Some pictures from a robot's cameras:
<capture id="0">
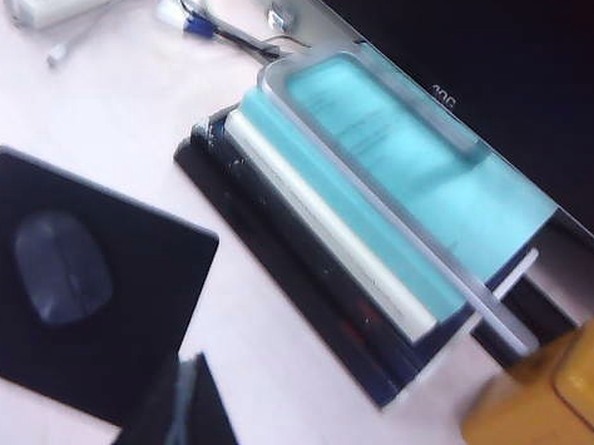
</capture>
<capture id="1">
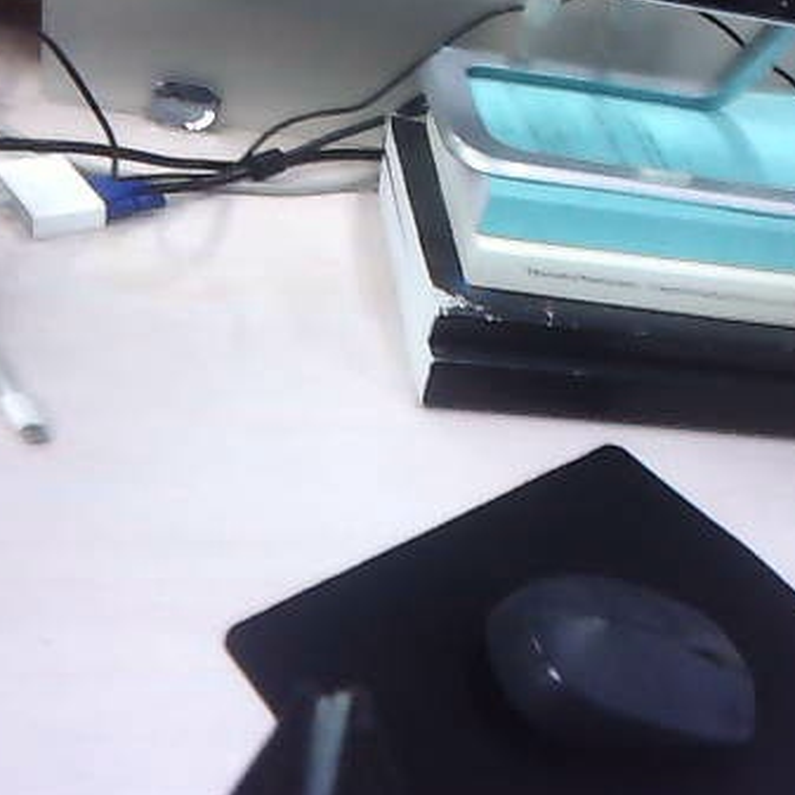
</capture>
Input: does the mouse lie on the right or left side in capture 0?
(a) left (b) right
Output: a
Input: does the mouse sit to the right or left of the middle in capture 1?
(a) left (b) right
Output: b
